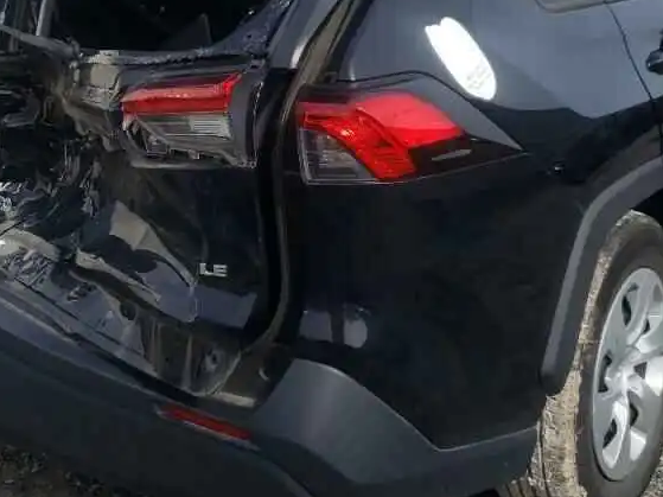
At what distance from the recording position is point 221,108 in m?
2.24

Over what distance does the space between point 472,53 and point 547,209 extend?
0.36 meters

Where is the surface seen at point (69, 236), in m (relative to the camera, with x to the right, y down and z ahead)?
(-0.62, -0.03, 2.84)

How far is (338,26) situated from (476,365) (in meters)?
0.71

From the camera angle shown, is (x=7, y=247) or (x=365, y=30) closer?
(x=365, y=30)

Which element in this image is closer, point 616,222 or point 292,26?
point 292,26

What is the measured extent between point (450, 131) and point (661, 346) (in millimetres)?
1087

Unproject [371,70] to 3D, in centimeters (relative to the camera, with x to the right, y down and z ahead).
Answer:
(7, -32, 219)

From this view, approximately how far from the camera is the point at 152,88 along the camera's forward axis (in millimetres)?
2331

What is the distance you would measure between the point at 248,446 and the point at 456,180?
636 millimetres

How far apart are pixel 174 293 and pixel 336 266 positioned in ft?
1.29

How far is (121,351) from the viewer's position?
8.18ft

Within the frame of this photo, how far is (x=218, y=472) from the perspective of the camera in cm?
234

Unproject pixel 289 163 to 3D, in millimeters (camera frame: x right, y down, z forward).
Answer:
(-77, -157, 2211)

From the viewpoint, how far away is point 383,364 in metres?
2.28

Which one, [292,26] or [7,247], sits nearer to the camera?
[292,26]

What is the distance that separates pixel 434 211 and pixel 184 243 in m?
0.54

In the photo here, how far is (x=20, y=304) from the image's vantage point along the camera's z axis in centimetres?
270

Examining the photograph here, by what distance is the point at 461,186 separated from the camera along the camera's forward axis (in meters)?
2.27

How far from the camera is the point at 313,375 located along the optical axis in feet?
7.44

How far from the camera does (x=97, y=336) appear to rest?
8.35ft
